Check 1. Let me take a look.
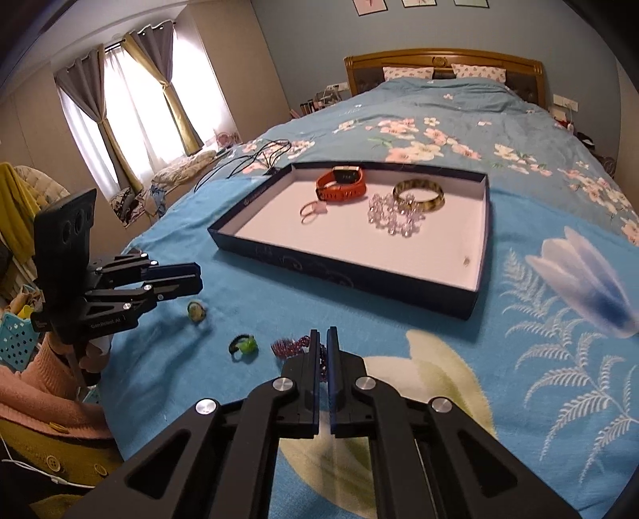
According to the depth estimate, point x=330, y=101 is 211.2 centimeters from the camera.
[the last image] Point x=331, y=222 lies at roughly 27.3 centimeters from the camera.
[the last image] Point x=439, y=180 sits 26.0 centimeters from the camera.
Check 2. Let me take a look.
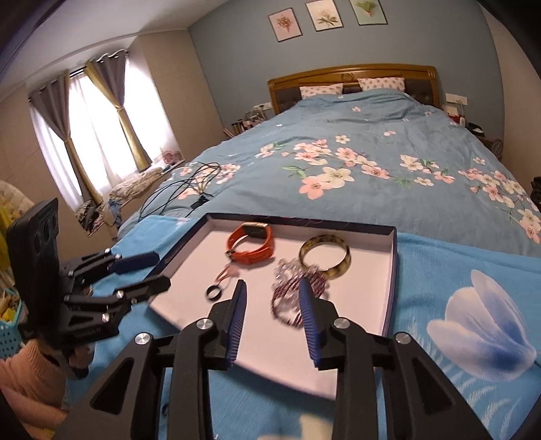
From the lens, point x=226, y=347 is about 6.8 centimeters away.
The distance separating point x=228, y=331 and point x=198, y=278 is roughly 21.8 centimeters.
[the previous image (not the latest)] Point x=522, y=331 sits 12.8 centimeters from the camera.
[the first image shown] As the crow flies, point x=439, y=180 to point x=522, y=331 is 20.5 centimeters.
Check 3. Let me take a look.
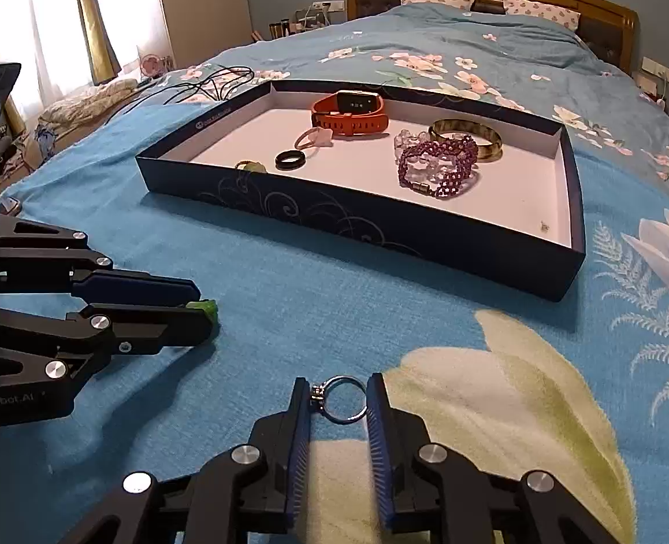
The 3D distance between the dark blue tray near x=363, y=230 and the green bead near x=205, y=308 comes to 8.7 centimeters.
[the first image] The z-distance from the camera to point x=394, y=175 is 29.1 centimeters.
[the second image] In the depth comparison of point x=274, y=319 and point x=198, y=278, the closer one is point x=274, y=319.
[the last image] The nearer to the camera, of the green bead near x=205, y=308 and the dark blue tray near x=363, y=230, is the green bead.
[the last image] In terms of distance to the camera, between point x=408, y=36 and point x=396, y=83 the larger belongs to point x=408, y=36.
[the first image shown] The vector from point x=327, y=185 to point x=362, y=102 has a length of 141.6 centimeters.
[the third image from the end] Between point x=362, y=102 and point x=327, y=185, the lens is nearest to point x=327, y=185.
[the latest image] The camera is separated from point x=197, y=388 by 13.3 centimeters.
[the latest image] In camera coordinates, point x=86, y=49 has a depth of 165.1 centimeters.
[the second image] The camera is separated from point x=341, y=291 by 20.3 centimeters.
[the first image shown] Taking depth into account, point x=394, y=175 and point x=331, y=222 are 11.3 centimeters apart.
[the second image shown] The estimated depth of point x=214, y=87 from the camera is 227.7 centimeters.
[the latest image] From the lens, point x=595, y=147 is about 46.4 centimeters away.
